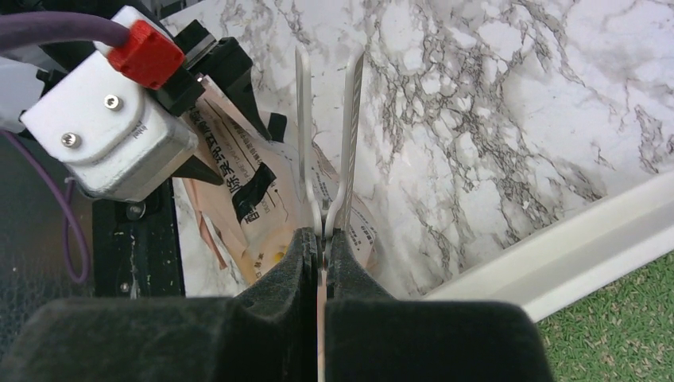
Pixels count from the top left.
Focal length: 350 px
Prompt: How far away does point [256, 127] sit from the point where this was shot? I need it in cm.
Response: 26.8 cm.

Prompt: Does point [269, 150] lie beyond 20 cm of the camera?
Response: Yes.

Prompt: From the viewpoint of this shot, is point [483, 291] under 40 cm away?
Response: Yes.

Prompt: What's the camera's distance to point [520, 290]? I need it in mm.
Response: 235 mm.

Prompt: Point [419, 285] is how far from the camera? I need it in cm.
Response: 35.4 cm.

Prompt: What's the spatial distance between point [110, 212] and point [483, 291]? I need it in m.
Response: 0.476 m.

